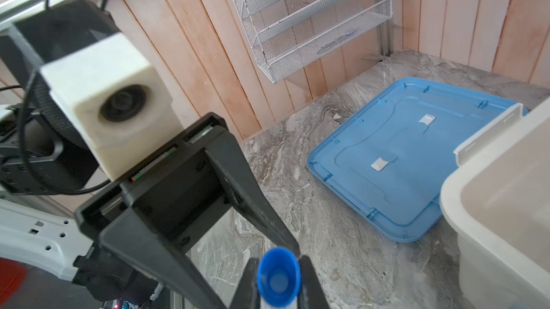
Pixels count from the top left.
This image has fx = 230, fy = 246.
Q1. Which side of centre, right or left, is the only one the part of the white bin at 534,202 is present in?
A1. right

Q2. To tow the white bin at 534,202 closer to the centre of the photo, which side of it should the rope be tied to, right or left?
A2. left

